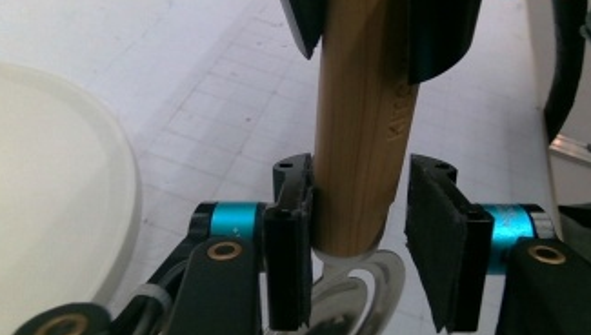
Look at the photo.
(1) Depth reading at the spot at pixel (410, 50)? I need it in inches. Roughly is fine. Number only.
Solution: 3
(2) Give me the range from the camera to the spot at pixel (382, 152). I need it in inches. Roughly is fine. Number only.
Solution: 3
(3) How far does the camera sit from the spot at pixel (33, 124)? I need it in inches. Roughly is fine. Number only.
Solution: 9
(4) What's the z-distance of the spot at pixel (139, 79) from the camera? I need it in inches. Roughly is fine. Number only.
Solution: 10
